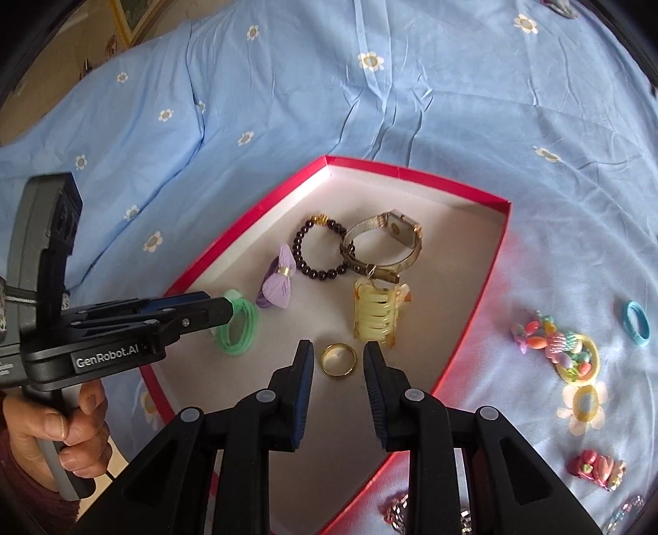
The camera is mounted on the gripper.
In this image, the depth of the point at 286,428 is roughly 68 mm.
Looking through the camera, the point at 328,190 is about 267 mm away.
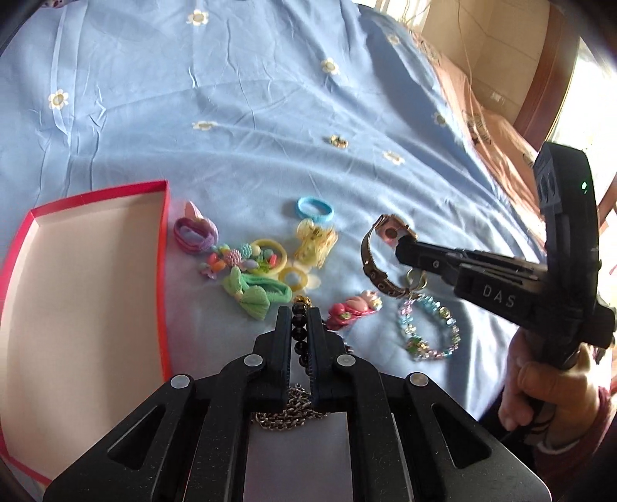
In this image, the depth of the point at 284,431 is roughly 119 mm.
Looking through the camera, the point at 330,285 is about 200 mm away.
